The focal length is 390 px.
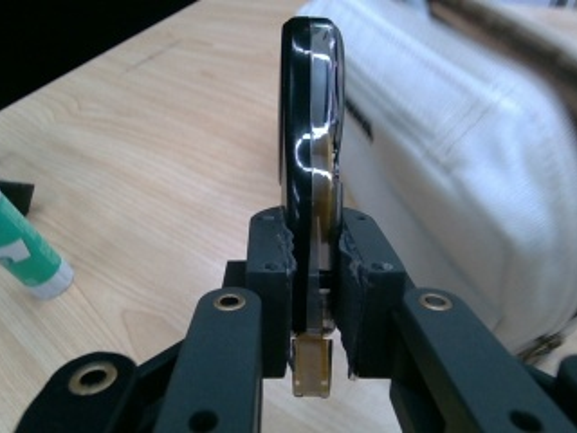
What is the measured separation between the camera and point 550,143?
112 mm

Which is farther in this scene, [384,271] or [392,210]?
[392,210]

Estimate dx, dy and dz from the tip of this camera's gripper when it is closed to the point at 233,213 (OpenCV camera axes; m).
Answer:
(-0.042, -0.010, 0.145)

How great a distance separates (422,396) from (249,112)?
0.300 meters

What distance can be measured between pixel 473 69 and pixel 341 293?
0.090m

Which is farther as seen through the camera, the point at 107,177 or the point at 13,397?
the point at 107,177

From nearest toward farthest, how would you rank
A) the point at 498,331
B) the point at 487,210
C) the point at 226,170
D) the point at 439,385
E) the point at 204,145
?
1. the point at 439,385
2. the point at 487,210
3. the point at 498,331
4. the point at 226,170
5. the point at 204,145

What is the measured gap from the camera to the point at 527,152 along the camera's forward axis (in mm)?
113

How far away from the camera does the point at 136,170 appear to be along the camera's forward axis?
0.304m

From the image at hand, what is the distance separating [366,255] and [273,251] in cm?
2.0

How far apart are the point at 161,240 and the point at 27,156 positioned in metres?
0.191

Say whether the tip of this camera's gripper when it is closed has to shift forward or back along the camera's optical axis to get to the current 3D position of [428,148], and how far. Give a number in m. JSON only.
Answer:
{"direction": "forward", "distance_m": 0.023}

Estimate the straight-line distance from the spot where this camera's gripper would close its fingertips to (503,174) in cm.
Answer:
6.1

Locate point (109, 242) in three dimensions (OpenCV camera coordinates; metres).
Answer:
(-0.119, 0.017, 0.255)

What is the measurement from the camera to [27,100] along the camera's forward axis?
0.418 meters

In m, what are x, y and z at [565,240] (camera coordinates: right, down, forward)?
(0.079, 0.007, 0.113)

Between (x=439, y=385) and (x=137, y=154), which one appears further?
(x=137, y=154)

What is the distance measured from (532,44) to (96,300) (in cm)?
24.9

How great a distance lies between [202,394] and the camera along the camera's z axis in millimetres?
52

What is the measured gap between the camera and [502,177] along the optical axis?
0.115 m

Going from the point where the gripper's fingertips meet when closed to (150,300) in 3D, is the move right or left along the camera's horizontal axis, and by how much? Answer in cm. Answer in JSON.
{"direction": "left", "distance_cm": 8.4}

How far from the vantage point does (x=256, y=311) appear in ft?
0.231

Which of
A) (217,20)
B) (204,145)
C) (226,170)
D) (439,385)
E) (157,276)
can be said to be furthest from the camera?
(217,20)

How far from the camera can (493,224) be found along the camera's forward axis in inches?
4.54

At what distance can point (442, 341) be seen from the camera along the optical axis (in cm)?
6.3

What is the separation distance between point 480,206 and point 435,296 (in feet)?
0.174

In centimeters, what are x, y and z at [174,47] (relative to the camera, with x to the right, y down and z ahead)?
(-13.4, -19.7, 45.3)
